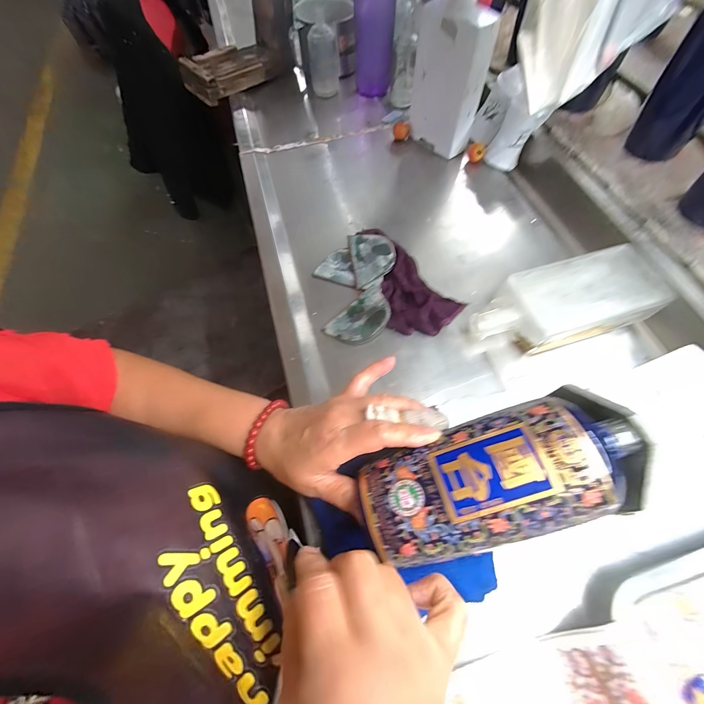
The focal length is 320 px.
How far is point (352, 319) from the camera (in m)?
0.397
